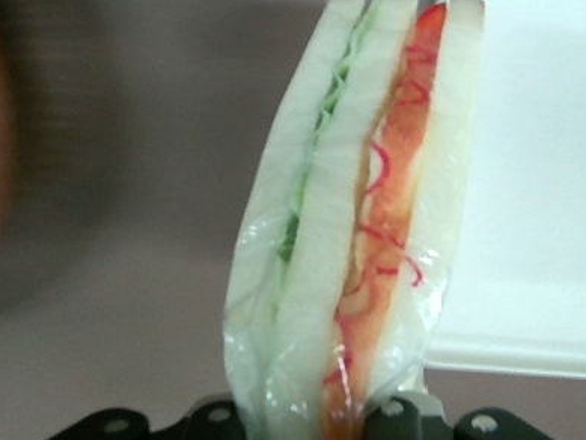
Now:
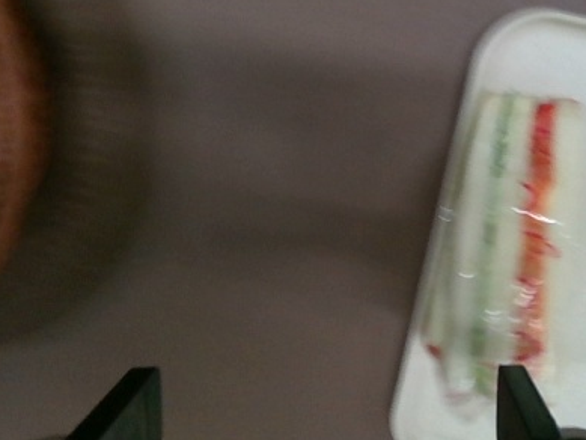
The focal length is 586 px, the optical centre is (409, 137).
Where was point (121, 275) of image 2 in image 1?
[110, 234]
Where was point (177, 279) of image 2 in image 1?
[168, 230]
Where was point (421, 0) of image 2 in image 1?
out of view
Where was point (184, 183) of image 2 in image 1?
[163, 137]
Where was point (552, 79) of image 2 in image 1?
out of view
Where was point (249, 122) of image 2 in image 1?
[222, 71]
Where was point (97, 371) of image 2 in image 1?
[99, 327]
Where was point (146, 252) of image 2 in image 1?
[133, 209]
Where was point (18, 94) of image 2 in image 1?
out of view
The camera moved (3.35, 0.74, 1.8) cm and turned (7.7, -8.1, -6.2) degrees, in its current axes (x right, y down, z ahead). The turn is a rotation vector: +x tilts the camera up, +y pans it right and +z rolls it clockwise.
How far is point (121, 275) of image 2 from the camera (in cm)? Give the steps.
Match in image 1: (110, 234)
Lens distortion: small
With the camera's turn undone = (110, 234) rotated by (-7.7, 8.1, 6.2) degrees = (189, 281)
Shift in x = 189 - 121 = 68 px
Pixels from centre = 189 - 409 = -220 px
Depth = (focal length * move right - pixels from centre * move ahead) / shift = (586 * 3.35 - (-220) * 1.8) / 68 = (1963.1 - (-396)) / 68 = 2359.1 / 68 = 34.7 cm
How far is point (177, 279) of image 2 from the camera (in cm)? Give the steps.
Match in image 1: (168, 230)
Lens distortion: small
With the camera's turn undone = (168, 230) rotated by (-7.7, 8.1, 6.2) degrees = (242, 284)
Shift in x = 242 - 177 = 65 px
Pixels from centre = 242 - 409 = -167 px
Depth = (focal length * move right - pixels from centre * move ahead) / shift = (586 * 3.35 - (-167) * 1.8) / 65 = (1963.1 - (-300.6)) / 65 = 2263.7 / 65 = 34.8 cm
